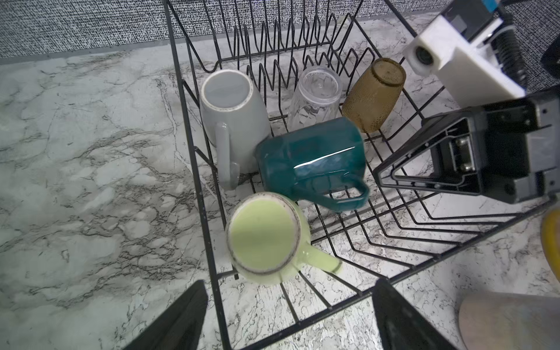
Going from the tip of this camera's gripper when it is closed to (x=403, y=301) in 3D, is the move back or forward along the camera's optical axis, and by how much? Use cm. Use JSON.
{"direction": "back", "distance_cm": 1.8}

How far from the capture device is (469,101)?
160 millimetres

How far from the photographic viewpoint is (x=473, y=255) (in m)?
0.286

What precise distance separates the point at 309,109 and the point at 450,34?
0.141m

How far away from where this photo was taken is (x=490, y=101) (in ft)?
0.483

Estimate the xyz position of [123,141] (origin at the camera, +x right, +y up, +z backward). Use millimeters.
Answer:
(-251, 53, -300)

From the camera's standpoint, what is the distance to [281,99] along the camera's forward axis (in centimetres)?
35.9

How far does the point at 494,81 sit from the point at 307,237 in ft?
0.551

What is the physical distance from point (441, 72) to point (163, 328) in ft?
0.776

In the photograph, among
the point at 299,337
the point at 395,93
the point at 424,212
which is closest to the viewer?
the point at 299,337

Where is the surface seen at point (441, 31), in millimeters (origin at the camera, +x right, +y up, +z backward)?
(115, 103, -145)

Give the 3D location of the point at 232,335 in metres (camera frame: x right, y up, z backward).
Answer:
(-0.061, -0.168, -0.223)

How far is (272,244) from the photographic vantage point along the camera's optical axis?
13.2 centimetres

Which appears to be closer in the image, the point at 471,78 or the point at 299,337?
the point at 471,78

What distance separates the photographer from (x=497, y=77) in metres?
0.136

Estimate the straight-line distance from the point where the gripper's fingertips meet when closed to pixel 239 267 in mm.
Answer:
44

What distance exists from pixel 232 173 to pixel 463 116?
0.214 metres

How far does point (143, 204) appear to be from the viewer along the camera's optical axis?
0.880ft

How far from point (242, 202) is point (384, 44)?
502mm

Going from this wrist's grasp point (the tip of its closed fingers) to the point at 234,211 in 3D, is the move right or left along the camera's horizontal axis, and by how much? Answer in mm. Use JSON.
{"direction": "left", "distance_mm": 37}

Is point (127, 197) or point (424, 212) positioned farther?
point (424, 212)

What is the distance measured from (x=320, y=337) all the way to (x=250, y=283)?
0.101 meters

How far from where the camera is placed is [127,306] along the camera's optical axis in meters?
0.224

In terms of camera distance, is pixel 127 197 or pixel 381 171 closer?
pixel 381 171

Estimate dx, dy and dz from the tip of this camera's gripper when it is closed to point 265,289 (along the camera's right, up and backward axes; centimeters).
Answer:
(-2.6, -8.0, -14.9)

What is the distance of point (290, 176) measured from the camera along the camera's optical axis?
0.187 m

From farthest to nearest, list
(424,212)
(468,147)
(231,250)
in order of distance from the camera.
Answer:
(424,212) > (468,147) > (231,250)
